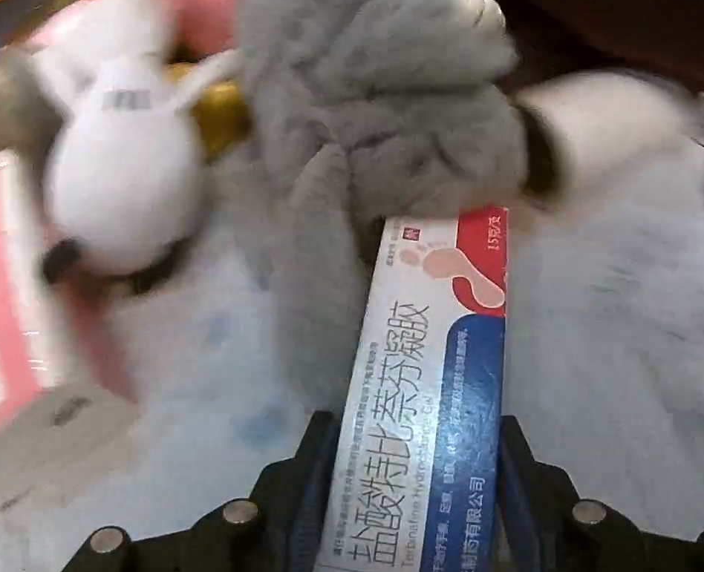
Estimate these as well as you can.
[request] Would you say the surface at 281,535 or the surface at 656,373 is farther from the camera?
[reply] surface at 656,373
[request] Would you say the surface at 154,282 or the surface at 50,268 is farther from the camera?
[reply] surface at 154,282
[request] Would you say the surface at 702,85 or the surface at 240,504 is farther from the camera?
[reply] surface at 702,85
